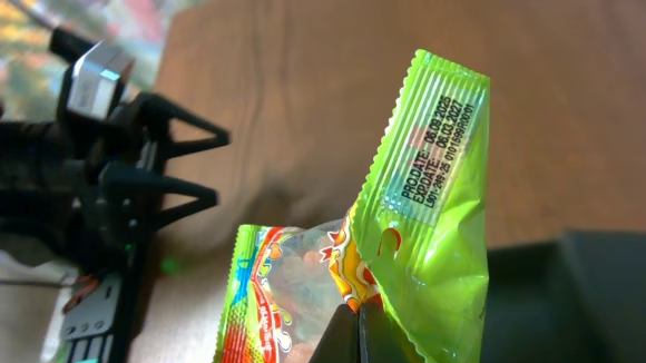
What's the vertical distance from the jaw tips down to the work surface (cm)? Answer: about 24.4 cm
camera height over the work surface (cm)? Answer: about 34.0 cm
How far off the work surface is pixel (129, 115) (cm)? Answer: about 17.4 cm
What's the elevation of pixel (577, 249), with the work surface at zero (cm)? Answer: about 7.9 cm
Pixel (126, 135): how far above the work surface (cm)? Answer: about 17.3 cm
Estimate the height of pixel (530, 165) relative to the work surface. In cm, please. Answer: about 0.0 cm
